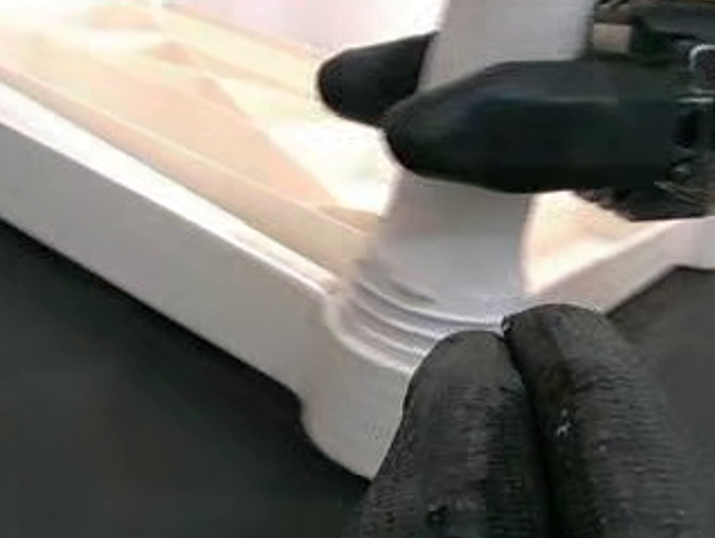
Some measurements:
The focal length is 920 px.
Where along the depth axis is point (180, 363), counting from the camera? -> 287mm.
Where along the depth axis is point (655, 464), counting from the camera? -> 64mm.
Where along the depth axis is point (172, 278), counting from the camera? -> 293mm.
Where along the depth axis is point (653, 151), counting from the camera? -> 220mm.
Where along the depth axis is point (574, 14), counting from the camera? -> 212mm.
